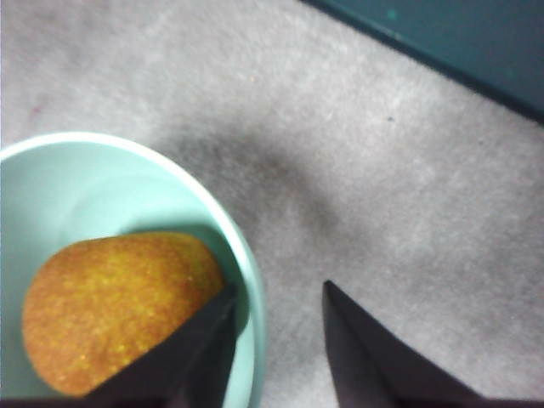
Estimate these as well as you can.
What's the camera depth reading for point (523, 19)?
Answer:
14.2 centimetres
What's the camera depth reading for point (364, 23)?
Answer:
15.2 centimetres
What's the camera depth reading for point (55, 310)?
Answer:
12.1 centimetres
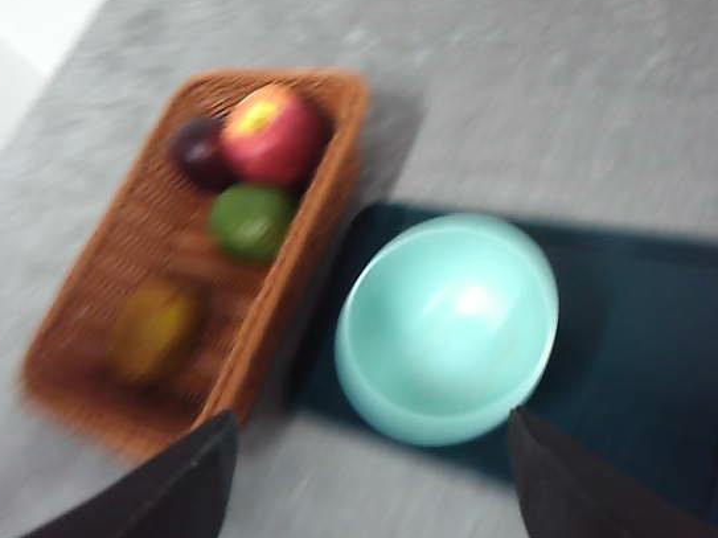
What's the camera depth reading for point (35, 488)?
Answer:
46.9 centimetres
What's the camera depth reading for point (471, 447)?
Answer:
34.3 centimetres
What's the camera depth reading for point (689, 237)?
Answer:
34.4 centimetres
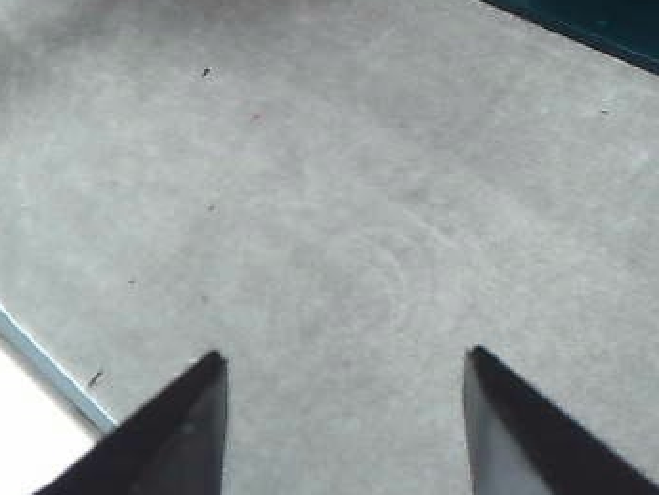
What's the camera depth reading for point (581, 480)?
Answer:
8.6 centimetres
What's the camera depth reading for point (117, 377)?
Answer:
39.1 centimetres
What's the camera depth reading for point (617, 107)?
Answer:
35.1 centimetres
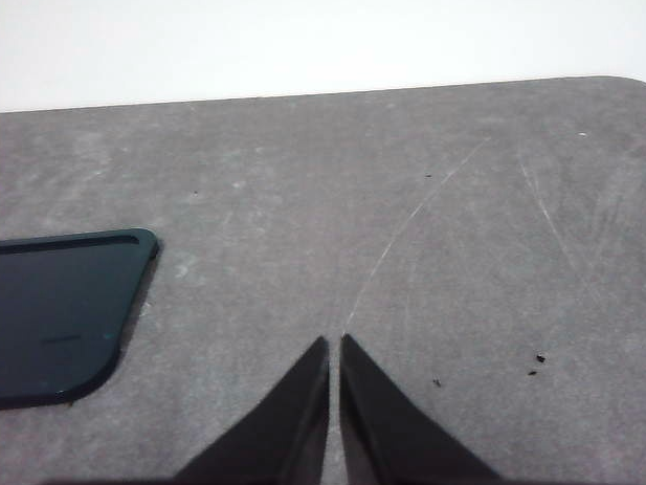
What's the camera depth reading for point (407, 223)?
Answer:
39.0 centimetres
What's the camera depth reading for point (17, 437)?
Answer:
24.0 centimetres
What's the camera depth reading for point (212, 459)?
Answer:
7.2 centimetres
